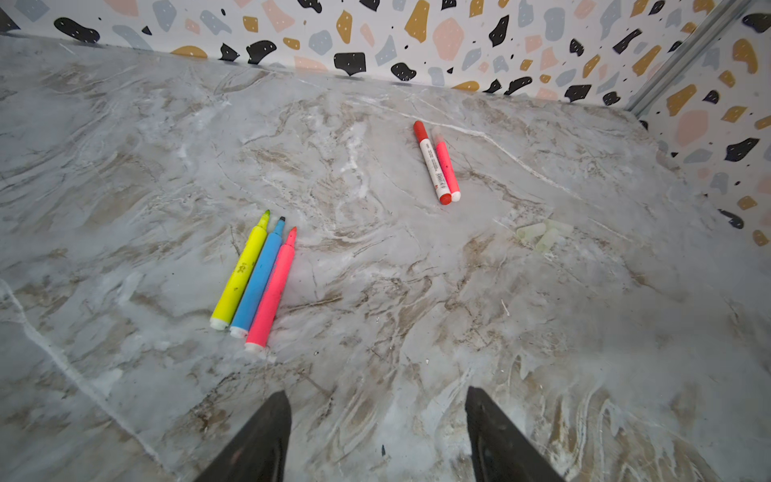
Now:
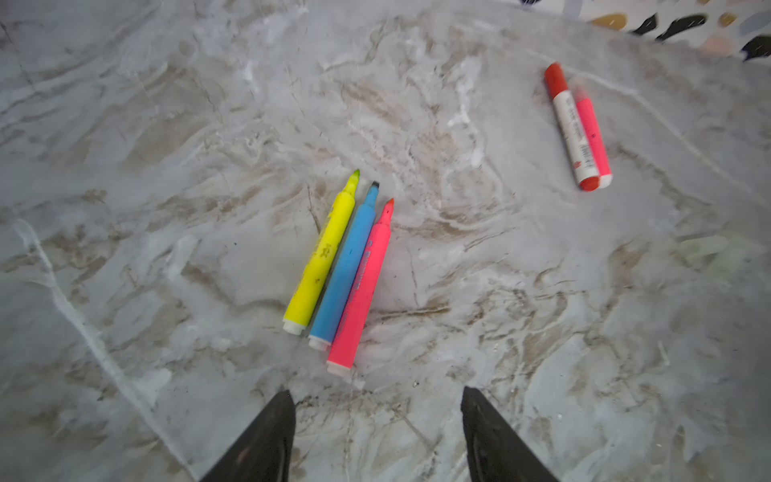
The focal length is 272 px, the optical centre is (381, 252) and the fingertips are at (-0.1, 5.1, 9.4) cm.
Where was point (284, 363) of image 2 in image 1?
[213, 352]
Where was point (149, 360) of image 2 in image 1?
[104, 364]
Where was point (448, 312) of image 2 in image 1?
[340, 300]
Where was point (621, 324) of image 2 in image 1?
[473, 292]
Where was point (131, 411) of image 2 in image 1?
[90, 402]
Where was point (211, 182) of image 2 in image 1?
[153, 232]
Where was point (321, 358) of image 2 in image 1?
[241, 345]
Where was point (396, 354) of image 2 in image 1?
[301, 335]
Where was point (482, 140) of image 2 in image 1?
[367, 178]
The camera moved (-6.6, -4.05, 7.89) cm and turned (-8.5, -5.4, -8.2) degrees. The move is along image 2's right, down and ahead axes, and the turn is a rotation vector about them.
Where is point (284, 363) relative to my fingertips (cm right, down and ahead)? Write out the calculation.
In image 1: (213, 352)
Lens distortion: small
Corrected for the turn = (213, 352) rotated by (8.5, 5.4, 8.2) degrees = (243, 284)
Shift in y = 284 - 363 = -79 px
Pixels from centre = 284 - 252 = 32 px
Depth = (focal length · move down - pixels from centre · move ahead) / shift = (272 · (-4.05) - 32 · 7.89) / (-79) = (-1101.6 - 252.48) / (-79) = -1354.08 / (-79) = 17.1 cm
Right of the camera ≈ -6.1 cm
Down from the camera ≈ 6.5 cm
Offset = (right, down, depth) - fingertips = (-6.1, 6.5, 17.1) - (-0.1, 5.1, 9.4) = (-6.0, 1.4, 7.7) cm
Is that point where the fingertips would close? no
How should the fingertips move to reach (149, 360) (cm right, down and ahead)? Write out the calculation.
In image 1: (104, 364)
Lens distortion: small
Corrected for the turn = (104, 364) rotated by (8.5, 5.4, 8.2) degrees = (152, 279)
Shift in y = 279 - 360 = -81 px
Pixels from centre = 279 - 252 = 27 px
Depth = (focal length · move down - pixels from centre · move ahead) / shift = (272 · (-4.05) - 27 · 7.89) / (-81) = (-1101.6 - 213.03) / (-81) = -1314.63 / (-81) = 16.2 cm
Right of the camera ≈ -13.9 cm
Down from the camera ≈ 6.0 cm
Offset = (right, down, depth) - fingertips = (-13.9, 6.0, 16.2) - (-0.1, 5.1, 9.4) = (-13.8, 0.9, 6.8) cm
Is that point where the fingertips would close? no
